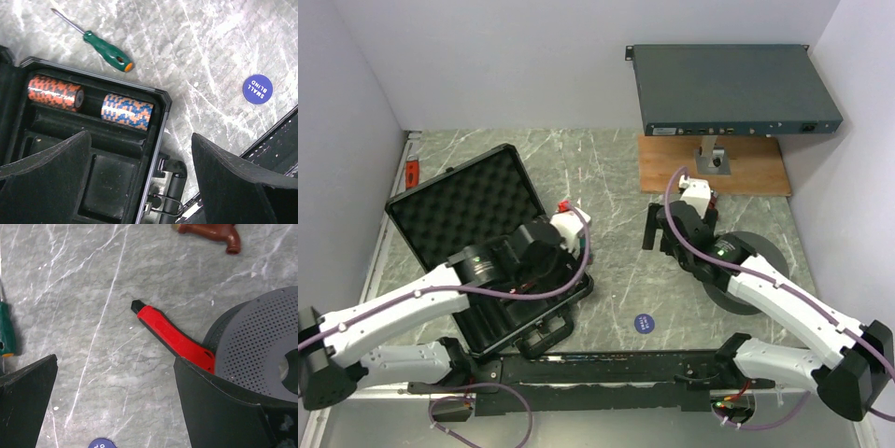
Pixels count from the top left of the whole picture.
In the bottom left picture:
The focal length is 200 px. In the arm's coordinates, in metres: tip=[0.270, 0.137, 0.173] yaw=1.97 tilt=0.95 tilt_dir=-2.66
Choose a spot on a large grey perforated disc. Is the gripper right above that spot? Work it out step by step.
Large grey perforated disc: at (270, 340)
Where the gripper would land: (131, 355)
Gap right in the image ≈ 0.166 m
Gap up in the image ≈ 0.019 m
Image right, in the arm's axes = (cos(yaw), sin(yaw)) = (cos(1.97), sin(1.97)) = (-0.389, 0.921)
Image up, in the arm's axes = (-sin(yaw), cos(yaw)) = (-0.921, -0.389)
Move = gap right * image right + gap up * image up = 0.166 * (-0.389, 0.921) + 0.019 * (-0.921, -0.389) = (-0.082, 0.145) m
Target = tip + move = (0.270, 0.137) + (-0.082, 0.145) = (0.188, 0.282) m
Distance to move = sqrt((-0.082)^2 + 0.145^2) = 0.167 m
Lined up (within 0.02 m)? 0.167 >= 0.02, so no
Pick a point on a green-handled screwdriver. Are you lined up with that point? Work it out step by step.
Green-handled screwdriver: at (4, 329)
Where the gripper would land: (131, 355)
Gap right in the image ≈ -0.192 m
Gap up in the image ≈ 0.039 m
Image right, in the arm's axes = (cos(yaw), sin(yaw)) = (cos(1.97), sin(1.97)) = (-0.389, 0.921)
Image up, in the arm's axes = (-sin(yaw), cos(yaw)) = (-0.921, -0.389)
Move = gap right * image right + gap up * image up = -0.192 * (-0.389, 0.921) + 0.039 * (-0.921, -0.389) = (0.039, -0.192) m
Target = tip + move = (0.270, 0.137) + (0.039, -0.192) = (0.309, -0.055) m
Distance to move = sqrt(0.039^2 + (-0.192)^2) = 0.196 m
Lined up (within 0.02 m)? 0.196 >= 0.02, so no
